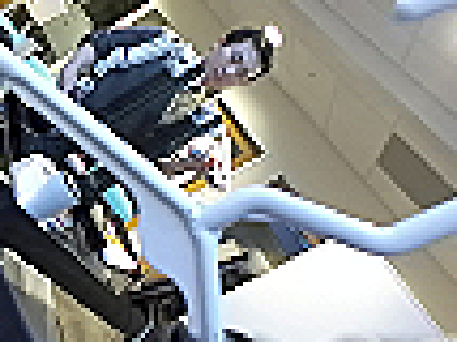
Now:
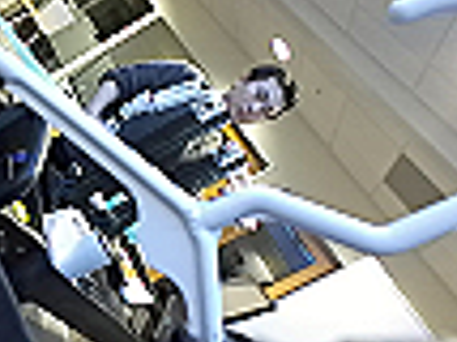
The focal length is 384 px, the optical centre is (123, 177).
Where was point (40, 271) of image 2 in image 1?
[6, 210]
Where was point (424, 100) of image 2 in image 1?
[413, 75]
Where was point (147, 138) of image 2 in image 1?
[124, 96]
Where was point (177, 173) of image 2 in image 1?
[155, 136]
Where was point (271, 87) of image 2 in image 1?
[245, 49]
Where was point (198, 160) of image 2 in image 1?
[176, 122]
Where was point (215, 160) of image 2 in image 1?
[193, 120]
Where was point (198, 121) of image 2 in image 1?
[172, 78]
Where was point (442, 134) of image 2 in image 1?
[431, 108]
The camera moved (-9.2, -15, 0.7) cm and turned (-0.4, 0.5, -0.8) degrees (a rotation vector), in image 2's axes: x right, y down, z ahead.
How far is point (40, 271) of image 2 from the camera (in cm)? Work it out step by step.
In image 1: (6, 210)
Lens distortion: small
Without the rotation = (6, 210) rotated by (0.4, -0.5, 0.8) degrees = (2, 206)
Shift in y = 206 - 271 = -65 px
Pixels from centre = 206 - 177 = 29 px
Depth = (focal length * move down - pixels from centre * move ahead) / shift = (384 * (-15) - 29 * 0.7) / (-65) = (-5760 - 20.3) / (-65) = -5780.3 / (-65) = 88.9 cm
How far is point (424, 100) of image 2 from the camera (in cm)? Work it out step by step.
In image 1: (413, 75)
Lens distortion: small
Without the rotation = (413, 75) rotated by (0.4, -0.5, 0.8) degrees = (410, 77)
Shift in y = 77 - 100 = -23 px
Pixels from centre = 77 - 177 = -100 px
Depth = (focal length * move down - pixels from centre * move ahead) / shift = (384 * (-15) - (-100) * 0.7) / (-23) = (-5760 - (-70)) / (-23) = -5690 / (-23) = 247.4 cm
